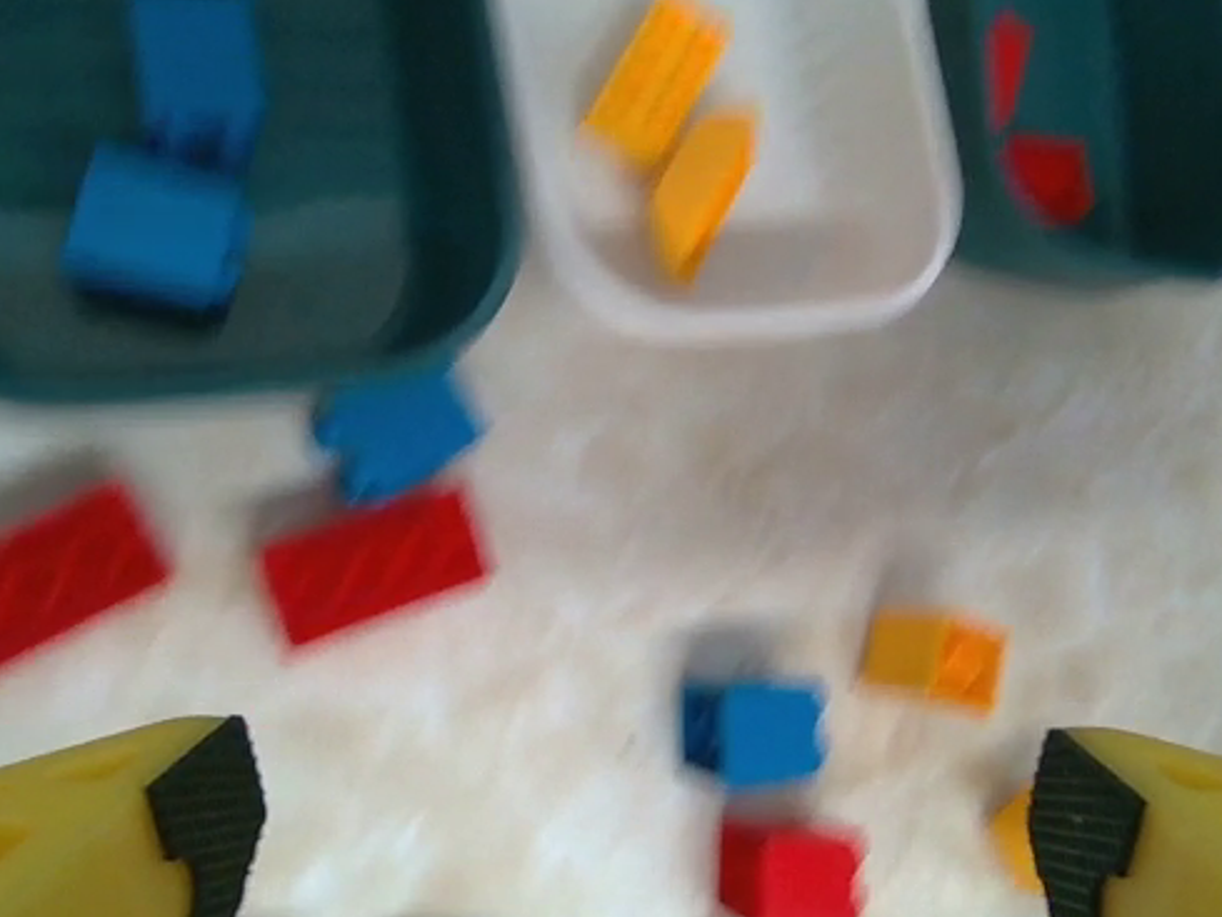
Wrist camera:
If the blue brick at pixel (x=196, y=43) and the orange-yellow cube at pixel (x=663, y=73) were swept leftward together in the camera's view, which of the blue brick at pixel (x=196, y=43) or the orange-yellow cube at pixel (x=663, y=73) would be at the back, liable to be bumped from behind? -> the orange-yellow cube
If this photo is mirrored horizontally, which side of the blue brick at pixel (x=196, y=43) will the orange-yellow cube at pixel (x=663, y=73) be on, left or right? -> left
